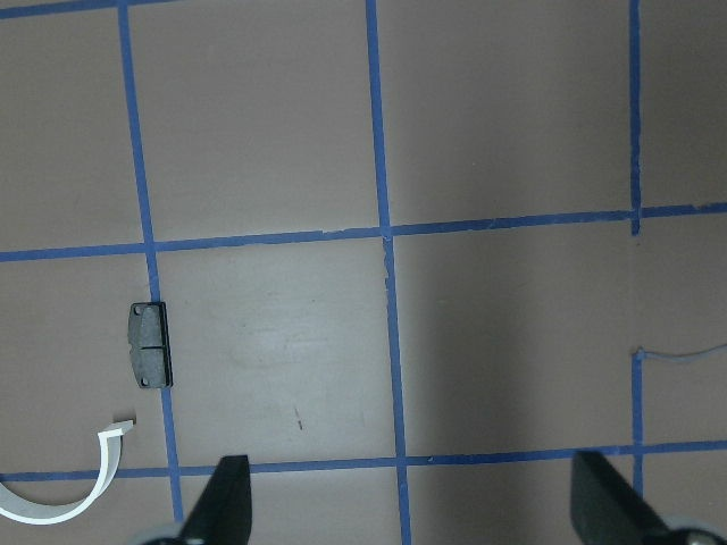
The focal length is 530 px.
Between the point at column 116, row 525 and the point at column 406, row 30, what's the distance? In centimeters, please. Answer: The distance separating the point at column 116, row 525 and the point at column 406, row 30 is roughly 60 cm.
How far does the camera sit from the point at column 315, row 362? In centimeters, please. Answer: Seen from the camera, the point at column 315, row 362 lies at a depth of 54 cm.
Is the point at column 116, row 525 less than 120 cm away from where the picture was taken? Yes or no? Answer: yes
